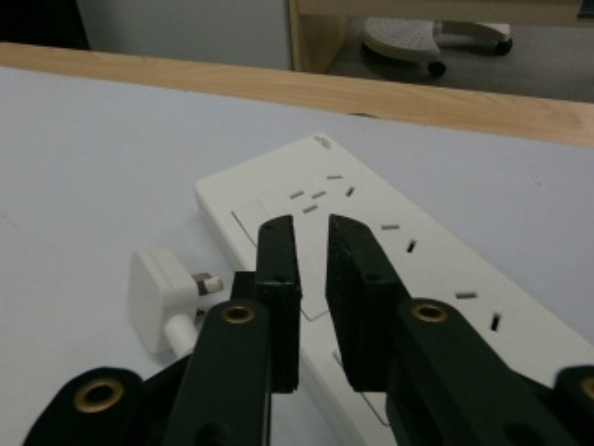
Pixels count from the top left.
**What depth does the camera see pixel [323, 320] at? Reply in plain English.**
In camera coordinates, pixel [323, 320] has a depth of 15 cm.

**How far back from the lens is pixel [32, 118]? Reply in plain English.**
The photo places pixel [32, 118] at a depth of 33 cm.

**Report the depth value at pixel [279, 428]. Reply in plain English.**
From the viewpoint of this photo, pixel [279, 428] is 15 cm away.

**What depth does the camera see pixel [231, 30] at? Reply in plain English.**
From the viewpoint of this photo, pixel [231, 30] is 139 cm away.

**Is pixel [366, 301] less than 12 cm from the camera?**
yes

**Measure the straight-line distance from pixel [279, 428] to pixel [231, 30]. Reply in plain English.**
In the real scene, pixel [279, 428] and pixel [231, 30] are separated by 146 cm, point to point.

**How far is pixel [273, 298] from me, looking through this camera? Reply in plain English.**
From the look of it, pixel [273, 298] is 7 cm from the camera.

